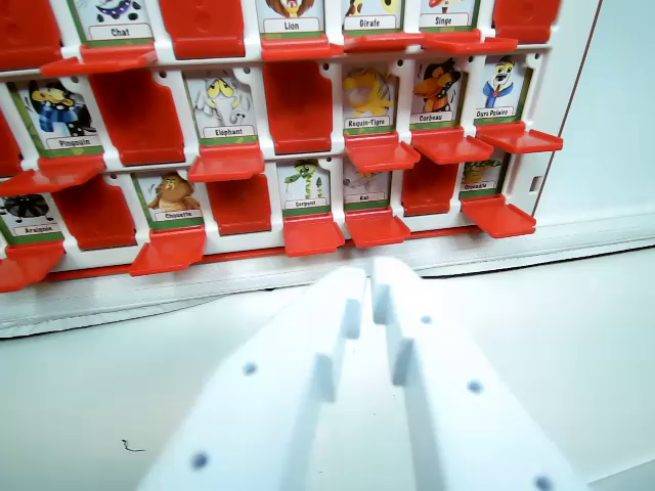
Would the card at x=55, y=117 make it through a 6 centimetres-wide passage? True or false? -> true
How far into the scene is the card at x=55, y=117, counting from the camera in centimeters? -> 14
